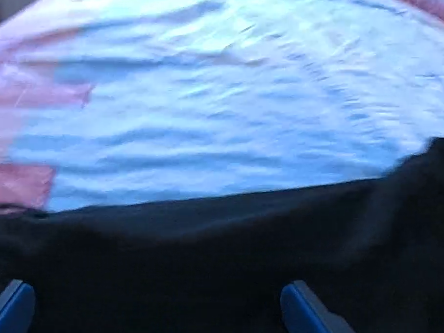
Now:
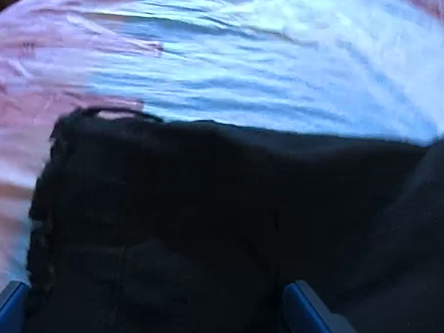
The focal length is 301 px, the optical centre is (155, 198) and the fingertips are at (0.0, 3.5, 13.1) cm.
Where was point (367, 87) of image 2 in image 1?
[315, 109]
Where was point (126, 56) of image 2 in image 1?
[52, 110]
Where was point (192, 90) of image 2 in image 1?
[109, 147]
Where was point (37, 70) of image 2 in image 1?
out of view
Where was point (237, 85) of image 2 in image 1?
[158, 134]
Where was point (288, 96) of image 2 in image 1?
[214, 141]
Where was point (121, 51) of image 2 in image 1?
[48, 105]
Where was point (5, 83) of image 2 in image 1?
out of view
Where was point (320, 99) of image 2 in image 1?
[253, 137]
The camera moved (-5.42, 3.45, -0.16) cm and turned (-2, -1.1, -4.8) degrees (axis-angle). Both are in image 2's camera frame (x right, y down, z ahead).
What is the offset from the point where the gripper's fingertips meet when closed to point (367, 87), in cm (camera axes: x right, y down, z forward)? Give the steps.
Match in image 1: (315, 109)
Lens distortion: too large to triangulate
Estimated depth ≈ 22.2 cm
Right of the camera ≈ 20.6 cm
Down from the camera ≈ -10.7 cm
From the fingertips = (right, down, depth) - fingertips = (20.6, -10.7, 22.2) - (0.0, 3.5, 13.1) = (20.6, -14.2, 9.1) cm
Between the fingers? no
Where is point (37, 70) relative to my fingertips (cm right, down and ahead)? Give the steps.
Match in image 1: out of view, so can't triangulate
Estimated depth ≈ 22.6 cm
Right of the camera ≈ -10.1 cm
Down from the camera ≈ -10.9 cm
From the fingertips = (right, down, depth) - fingertips = (-10.1, -10.9, 22.6) - (0.0, 3.5, 13.1) = (-10.1, -14.4, 9.5) cm
Between the fingers? no
